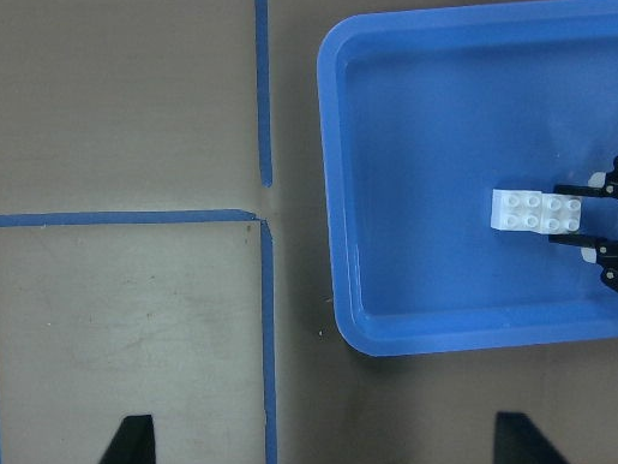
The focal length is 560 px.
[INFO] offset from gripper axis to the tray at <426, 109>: right by 10.4 centimeters and up by 11.5 centimeters
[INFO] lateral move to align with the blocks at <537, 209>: right by 18.9 centimeters
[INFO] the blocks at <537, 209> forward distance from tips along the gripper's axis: 28.8 centimeters
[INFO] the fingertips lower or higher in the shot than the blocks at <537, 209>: lower
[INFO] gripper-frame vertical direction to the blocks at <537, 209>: up
